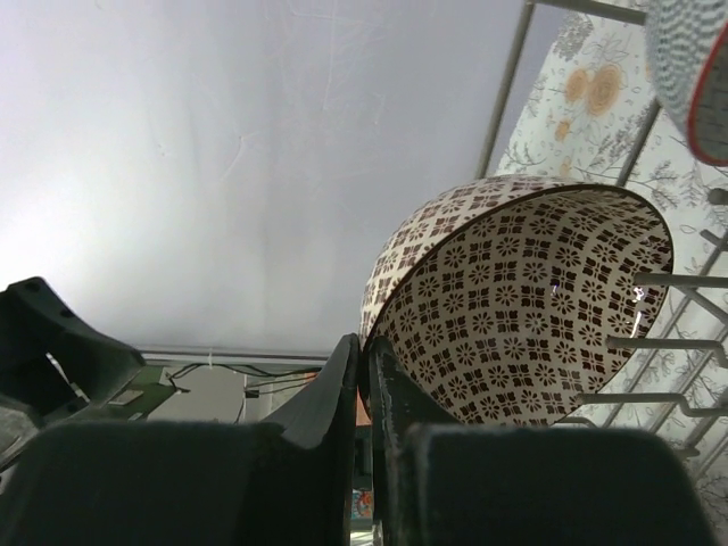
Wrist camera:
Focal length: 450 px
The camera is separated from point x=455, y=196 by 135mm.
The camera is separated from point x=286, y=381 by 886mm.
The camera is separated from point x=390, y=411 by 78mm.
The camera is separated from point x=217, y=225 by 649mm.
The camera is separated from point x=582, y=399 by 178mm.
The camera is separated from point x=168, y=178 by 588mm.
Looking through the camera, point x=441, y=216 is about 127mm away.
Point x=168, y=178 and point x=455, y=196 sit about 549mm from each other.
